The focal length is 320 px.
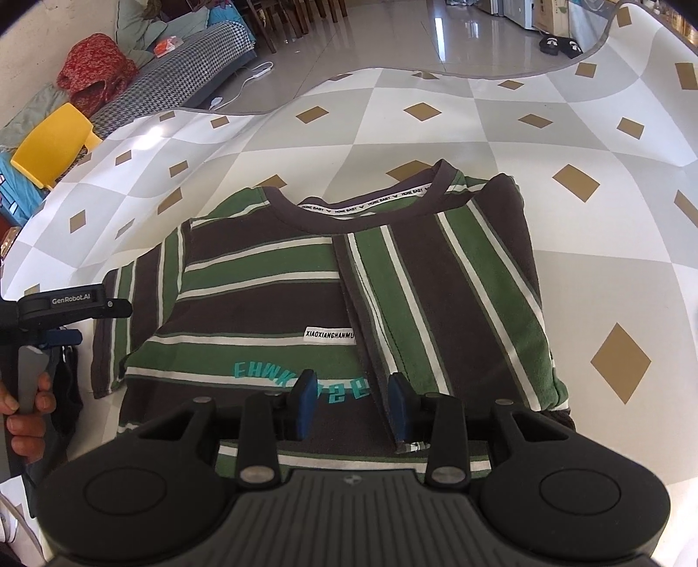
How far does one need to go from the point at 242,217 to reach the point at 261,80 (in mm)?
1555

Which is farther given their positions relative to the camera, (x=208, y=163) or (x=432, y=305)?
(x=208, y=163)

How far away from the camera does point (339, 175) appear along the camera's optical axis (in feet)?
1.118

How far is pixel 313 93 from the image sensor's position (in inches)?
20.19

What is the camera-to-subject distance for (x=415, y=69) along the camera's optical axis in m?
0.536

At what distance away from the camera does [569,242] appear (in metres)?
0.228

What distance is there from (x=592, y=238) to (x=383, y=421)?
0.233 m

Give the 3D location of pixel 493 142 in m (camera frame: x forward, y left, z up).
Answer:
(0.338, -0.174, 0.198)

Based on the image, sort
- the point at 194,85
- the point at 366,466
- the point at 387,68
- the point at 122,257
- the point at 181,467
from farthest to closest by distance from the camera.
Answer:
the point at 194,85 → the point at 387,68 → the point at 122,257 → the point at 366,466 → the point at 181,467

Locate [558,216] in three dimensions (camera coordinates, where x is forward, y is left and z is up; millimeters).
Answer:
(242, -186, 78)

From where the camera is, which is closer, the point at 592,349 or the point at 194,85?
the point at 592,349

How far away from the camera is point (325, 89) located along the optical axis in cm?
51.2

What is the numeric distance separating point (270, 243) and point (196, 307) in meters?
0.088

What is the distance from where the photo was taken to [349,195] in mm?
305

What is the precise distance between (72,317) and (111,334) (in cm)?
11.2

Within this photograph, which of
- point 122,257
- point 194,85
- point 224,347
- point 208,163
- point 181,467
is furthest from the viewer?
point 194,85

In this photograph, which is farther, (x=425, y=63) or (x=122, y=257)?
(x=425, y=63)

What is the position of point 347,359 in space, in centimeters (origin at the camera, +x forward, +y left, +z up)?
(22.1, 0.2, -3.8)

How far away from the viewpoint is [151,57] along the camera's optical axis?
1.140m

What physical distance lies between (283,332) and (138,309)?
0.616ft

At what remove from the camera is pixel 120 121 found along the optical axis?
78.6 cm

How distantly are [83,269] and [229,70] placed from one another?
5.154 ft

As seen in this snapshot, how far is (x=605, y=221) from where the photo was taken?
0.227 m
